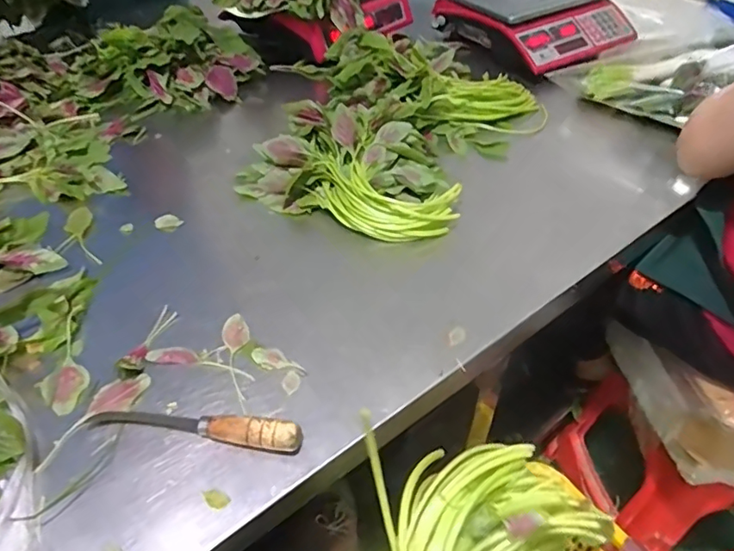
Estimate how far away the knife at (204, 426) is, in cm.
51.1
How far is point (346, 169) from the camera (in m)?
0.713
